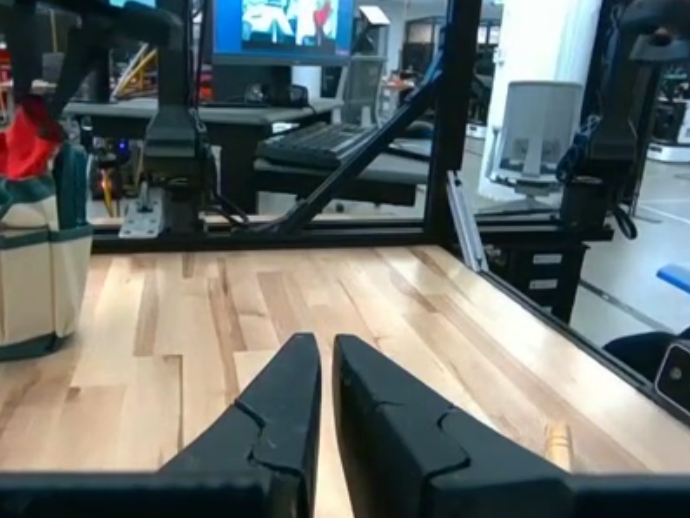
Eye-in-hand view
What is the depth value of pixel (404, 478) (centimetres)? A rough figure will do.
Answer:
7cm
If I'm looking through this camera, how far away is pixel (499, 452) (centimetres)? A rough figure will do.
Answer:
6cm
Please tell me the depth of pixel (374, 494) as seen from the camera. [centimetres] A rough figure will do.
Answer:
8cm
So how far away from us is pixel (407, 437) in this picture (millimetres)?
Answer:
68mm
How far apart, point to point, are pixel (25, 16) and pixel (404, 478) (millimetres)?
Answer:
452mm
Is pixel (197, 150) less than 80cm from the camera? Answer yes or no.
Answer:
Yes
